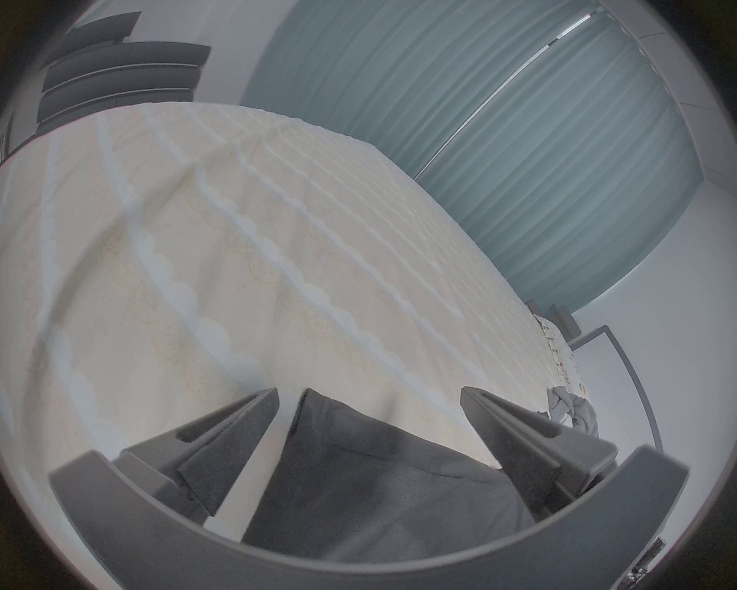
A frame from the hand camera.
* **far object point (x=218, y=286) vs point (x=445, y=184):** point (x=445, y=184)
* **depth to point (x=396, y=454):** 0.105 meters
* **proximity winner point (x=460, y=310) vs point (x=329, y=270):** point (x=329, y=270)
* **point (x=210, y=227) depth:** 0.123 meters
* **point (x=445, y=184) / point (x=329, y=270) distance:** 1.272 meters
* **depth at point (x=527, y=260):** 1.178 meters
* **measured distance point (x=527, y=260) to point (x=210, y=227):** 1.662 meters
